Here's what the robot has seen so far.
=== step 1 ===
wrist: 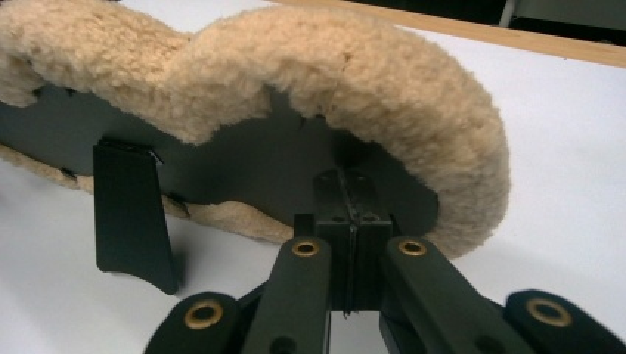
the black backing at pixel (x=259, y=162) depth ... 118 mm
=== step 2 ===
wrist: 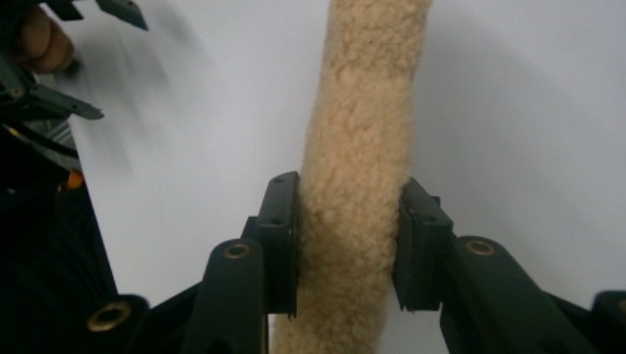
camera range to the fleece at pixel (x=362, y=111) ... 91 mm
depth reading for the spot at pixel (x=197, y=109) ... 271 mm
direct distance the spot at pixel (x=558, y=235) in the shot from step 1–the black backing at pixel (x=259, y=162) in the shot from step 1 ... 173 mm
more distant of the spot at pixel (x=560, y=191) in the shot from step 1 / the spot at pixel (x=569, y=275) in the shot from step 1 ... The spot at pixel (x=560, y=191) in the shot from step 1
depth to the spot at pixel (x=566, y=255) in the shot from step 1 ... 169 mm
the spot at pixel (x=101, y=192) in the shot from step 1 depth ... 143 mm
